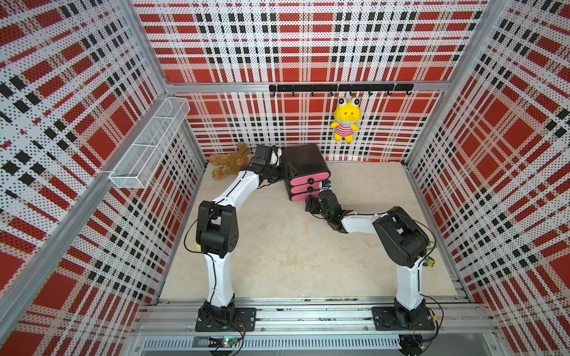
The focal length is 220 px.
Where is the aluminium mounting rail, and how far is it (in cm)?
(315, 316), 76.4 cm
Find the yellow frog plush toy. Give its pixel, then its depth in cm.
(346, 113), 93.7 cm
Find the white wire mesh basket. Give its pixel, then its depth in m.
(154, 137), 0.803 m
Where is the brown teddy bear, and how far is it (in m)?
(226, 165), 1.148 m
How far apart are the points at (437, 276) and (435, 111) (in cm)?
71.8
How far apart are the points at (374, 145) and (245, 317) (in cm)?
101.9
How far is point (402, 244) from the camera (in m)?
0.529
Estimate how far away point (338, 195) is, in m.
1.093
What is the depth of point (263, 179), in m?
0.738
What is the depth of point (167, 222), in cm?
94.2
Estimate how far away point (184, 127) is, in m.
1.052
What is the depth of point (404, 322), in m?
0.654
